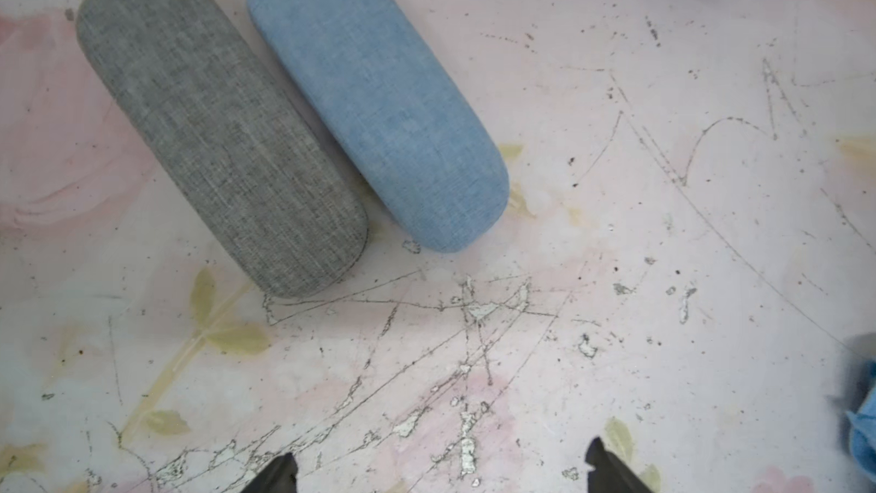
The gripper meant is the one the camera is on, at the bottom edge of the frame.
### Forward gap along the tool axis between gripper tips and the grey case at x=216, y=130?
About 4.0 in, forward only.

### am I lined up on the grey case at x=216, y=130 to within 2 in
no

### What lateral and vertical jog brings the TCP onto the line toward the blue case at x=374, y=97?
Correction is 1.2 in to the left and 3.1 in up.

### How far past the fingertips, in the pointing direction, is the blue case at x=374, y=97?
Estimated 4.6 in.

